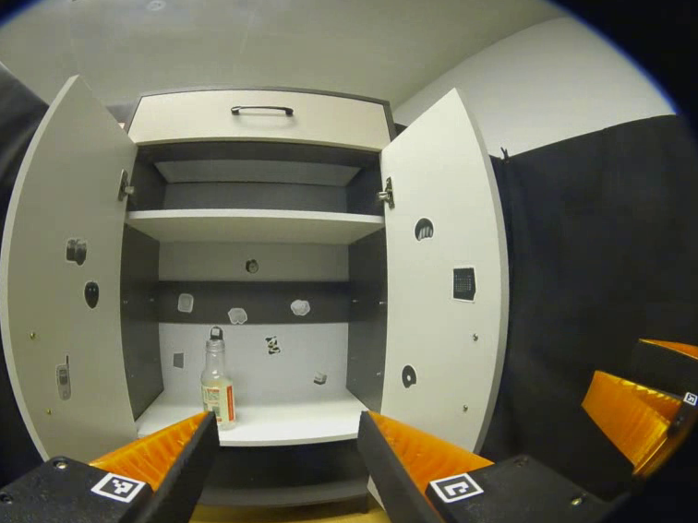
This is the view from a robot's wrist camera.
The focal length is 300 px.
3D distance between the spot at (461,399) and the spot at (160,201) ... 75.5 centimeters
lens-to-spot at (396,413) distance ... 42.0 centimeters
shallower of the spot at (461,399) and the spot at (221,279) ... The spot at (461,399)
